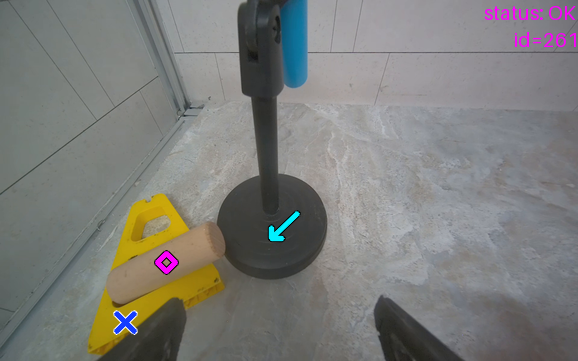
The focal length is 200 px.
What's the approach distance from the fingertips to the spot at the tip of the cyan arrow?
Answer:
3.1 inches.
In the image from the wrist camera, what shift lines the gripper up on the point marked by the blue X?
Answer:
Left: 4.3 inches; down: 2.2 inches.
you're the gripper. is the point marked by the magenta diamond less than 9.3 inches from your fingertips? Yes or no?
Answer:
Yes.
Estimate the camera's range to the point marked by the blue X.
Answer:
5.6 inches.
